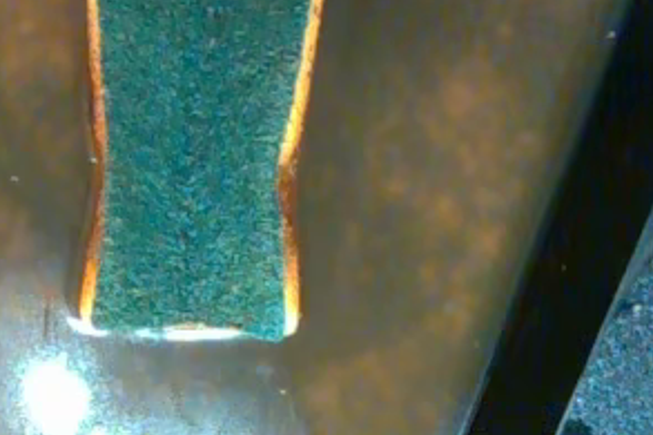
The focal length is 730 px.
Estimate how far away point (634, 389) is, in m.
0.215
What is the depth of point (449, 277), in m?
0.201
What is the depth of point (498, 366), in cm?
20.6
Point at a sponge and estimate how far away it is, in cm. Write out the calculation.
Location: (203, 3)
Edge pixels: (95, 135), (300, 139)
Size in pixels = √((300 − 95)² + (139 − 135)²) = 205 px
True size ≈ 4.5 cm
Depth = focal length × true size / size in pixels = 730 × 4.5 / 205 = 16.0 cm
